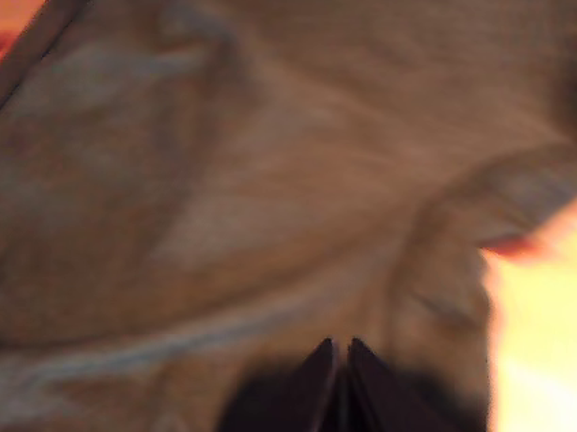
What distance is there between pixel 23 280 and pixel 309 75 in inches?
6.15

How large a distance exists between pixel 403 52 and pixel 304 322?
13.1cm

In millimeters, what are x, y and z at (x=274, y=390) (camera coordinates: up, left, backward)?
(-65, 5, -231)

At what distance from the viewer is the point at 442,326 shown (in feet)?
0.73

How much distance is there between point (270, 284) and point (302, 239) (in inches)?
0.91

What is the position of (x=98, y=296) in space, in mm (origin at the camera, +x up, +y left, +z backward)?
(-34, 79, -266)

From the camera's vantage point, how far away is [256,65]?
0.30m

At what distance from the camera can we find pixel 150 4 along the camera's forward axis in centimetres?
33.0

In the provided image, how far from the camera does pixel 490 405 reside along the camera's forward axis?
0.21m

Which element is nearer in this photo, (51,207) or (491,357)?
(491,357)

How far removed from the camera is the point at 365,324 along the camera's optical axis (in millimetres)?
232

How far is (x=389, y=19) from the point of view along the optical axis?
28.7cm

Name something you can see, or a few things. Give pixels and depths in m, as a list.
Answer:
- underwear (271, 146): 0.277 m

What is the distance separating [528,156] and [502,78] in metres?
0.04

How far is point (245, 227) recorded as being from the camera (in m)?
0.26

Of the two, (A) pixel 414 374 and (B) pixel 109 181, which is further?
(B) pixel 109 181

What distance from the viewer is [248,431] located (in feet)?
0.30

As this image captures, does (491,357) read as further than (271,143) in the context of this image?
No
